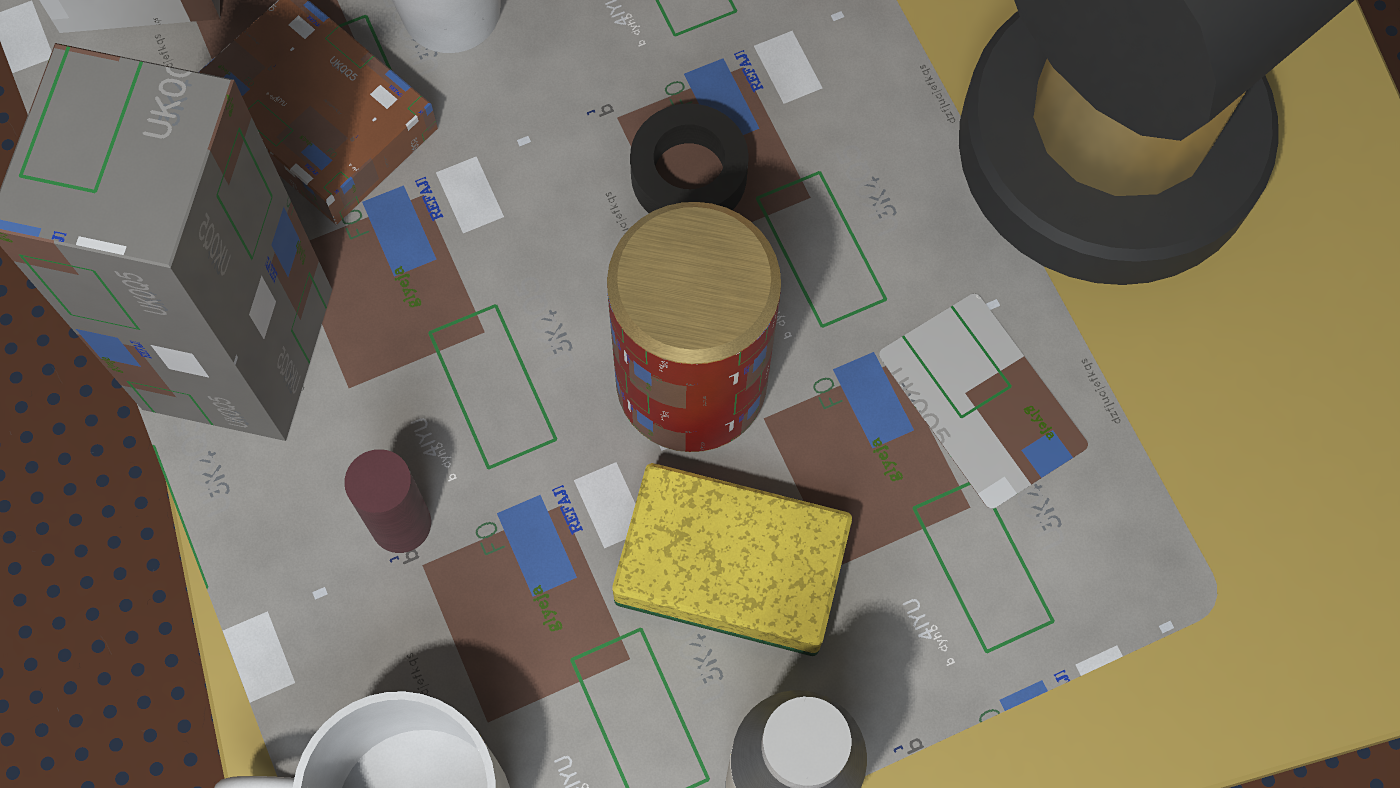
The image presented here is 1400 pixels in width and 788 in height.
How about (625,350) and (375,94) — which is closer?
(625,350)

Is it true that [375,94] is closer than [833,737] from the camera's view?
No

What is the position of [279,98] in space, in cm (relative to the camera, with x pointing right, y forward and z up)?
(-18.8, 83.1, 13.2)

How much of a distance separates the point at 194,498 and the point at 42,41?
23.8 cm

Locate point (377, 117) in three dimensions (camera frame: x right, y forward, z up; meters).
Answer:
(-0.143, 0.829, 0.123)

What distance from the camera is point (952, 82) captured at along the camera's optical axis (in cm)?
86.8

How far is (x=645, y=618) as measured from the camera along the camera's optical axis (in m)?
0.785

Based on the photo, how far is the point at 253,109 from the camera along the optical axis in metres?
0.829

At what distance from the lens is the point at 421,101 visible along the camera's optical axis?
832mm

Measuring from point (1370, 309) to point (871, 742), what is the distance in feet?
0.982

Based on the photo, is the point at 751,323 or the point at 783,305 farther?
the point at 783,305

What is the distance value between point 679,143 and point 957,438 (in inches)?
7.32

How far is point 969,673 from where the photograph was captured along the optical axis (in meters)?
0.779

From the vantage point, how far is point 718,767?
0.765 m

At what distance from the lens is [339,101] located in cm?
83.1

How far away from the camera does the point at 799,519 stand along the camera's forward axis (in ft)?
2.530

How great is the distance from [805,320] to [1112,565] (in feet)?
0.558

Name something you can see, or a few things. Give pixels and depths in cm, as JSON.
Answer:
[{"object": "box", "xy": [166, 239], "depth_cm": 62.5}, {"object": "bottle", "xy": [797, 745], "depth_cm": 63.2}]
